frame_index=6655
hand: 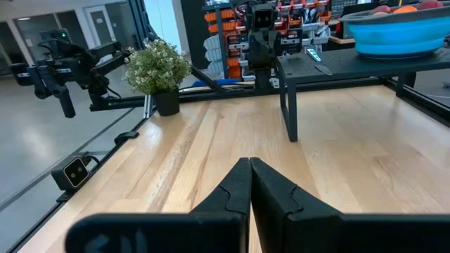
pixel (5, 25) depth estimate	4211 millimetres.
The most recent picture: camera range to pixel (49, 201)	1724 millimetres.
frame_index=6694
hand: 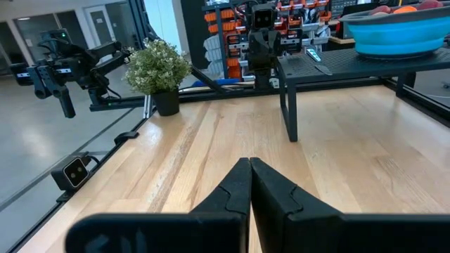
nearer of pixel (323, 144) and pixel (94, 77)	Pixel (323, 144).
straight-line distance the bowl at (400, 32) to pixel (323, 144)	232 millimetres.
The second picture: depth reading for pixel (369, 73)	390 millimetres.
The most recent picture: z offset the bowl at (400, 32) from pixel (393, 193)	71 millimetres.
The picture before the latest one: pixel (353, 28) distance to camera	438 millimetres.
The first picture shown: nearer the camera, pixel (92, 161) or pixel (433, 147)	Pixel (433, 147).
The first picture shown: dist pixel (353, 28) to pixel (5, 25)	6024 millimetres.
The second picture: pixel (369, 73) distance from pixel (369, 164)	156 millimetres.
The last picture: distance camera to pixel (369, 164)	375 millimetres.
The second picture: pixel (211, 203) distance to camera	62 millimetres.
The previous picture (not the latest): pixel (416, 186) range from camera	318 millimetres.
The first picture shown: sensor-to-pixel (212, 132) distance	559 millimetres.
